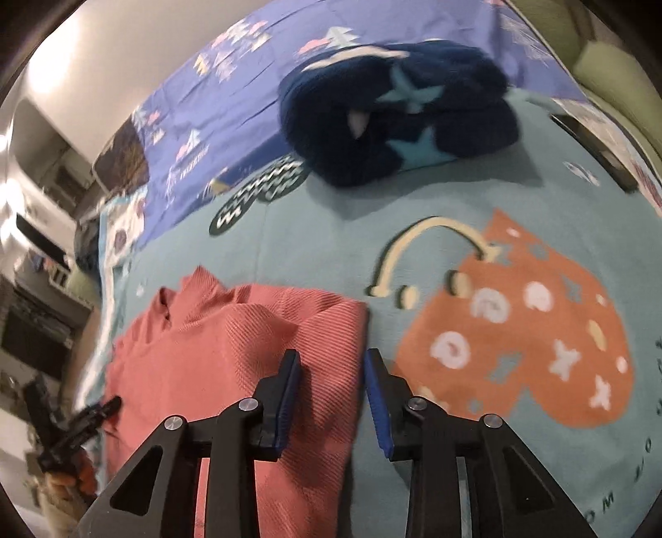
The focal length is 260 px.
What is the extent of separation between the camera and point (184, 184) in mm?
617

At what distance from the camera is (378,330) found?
5.17 inches

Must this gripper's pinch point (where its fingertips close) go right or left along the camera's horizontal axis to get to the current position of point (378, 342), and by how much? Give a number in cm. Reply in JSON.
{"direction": "right", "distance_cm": 2.2}

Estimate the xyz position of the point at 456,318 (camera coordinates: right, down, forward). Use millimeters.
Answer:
(61, 13, 116)

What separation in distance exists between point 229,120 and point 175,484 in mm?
783

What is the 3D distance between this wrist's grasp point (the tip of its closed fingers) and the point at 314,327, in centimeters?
2.1

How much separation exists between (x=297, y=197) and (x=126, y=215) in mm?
1095

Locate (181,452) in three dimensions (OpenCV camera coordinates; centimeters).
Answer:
(-4.4, 4.7, 5.3)

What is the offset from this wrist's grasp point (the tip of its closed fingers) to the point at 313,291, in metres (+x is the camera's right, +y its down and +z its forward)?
(-0.013, -0.036, 0.025)

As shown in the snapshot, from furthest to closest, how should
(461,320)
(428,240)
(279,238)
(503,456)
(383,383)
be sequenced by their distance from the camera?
1. (279,238)
2. (428,240)
3. (461,320)
4. (383,383)
5. (503,456)

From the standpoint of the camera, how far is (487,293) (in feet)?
0.37

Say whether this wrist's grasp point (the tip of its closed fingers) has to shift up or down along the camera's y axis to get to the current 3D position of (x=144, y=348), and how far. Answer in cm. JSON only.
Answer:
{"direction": "down", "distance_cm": 2.3}

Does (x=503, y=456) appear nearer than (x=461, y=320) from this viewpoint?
Yes

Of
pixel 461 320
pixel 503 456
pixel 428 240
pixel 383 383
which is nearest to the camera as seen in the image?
pixel 503 456

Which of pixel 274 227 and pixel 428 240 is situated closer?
pixel 428 240

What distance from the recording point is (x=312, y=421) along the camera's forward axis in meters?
0.10

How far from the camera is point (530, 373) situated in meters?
0.09

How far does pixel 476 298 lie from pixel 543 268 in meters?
0.05

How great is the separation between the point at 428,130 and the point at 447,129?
0.053ft

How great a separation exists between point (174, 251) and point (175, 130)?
815 millimetres

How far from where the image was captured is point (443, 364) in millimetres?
108

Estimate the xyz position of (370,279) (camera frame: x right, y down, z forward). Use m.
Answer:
(0.022, -0.007, 0.148)

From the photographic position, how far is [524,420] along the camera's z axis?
0.08 m

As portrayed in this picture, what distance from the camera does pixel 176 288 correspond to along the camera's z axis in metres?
0.26

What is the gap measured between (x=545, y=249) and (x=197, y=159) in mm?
815

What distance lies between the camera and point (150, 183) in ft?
2.65
